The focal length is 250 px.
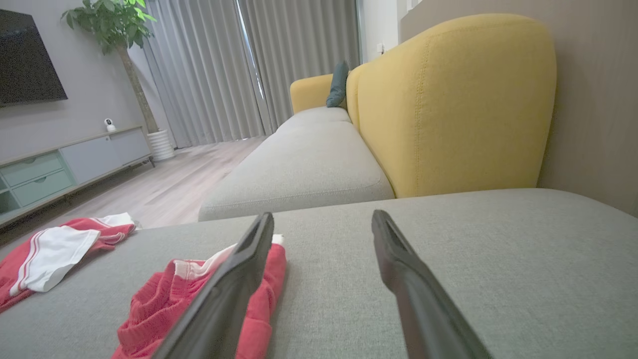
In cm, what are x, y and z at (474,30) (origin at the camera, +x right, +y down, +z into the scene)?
(29.0, -31.8, 44.5)

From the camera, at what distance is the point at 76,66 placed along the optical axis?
2.32m

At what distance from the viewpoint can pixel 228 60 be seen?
341.7 cm

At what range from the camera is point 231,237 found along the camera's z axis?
0.41 m

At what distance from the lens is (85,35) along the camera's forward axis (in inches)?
95.93

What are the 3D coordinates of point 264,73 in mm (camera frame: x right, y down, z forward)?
(-779, -1814, 3479)

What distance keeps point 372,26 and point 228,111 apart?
7.796 feet

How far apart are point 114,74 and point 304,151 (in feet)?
10.66

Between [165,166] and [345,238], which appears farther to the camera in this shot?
[165,166]

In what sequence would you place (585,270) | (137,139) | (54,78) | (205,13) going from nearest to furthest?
(585,270) < (54,78) < (137,139) < (205,13)

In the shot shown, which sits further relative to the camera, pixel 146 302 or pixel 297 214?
pixel 297 214

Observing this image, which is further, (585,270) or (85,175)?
(85,175)

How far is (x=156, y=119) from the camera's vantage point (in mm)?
3471

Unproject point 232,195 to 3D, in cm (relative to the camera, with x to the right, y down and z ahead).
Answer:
(-24.7, -1.2, 69.2)

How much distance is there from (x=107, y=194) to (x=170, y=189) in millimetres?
702

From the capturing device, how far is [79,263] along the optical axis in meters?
0.42

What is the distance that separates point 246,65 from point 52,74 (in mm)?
2104

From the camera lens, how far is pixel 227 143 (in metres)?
3.71

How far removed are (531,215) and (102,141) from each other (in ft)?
10.15

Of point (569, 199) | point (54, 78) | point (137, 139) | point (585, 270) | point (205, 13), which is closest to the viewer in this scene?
point (585, 270)

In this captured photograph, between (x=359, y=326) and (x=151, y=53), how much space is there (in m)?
4.57

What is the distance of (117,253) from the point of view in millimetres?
432

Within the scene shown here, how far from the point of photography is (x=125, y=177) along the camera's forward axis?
265.2cm
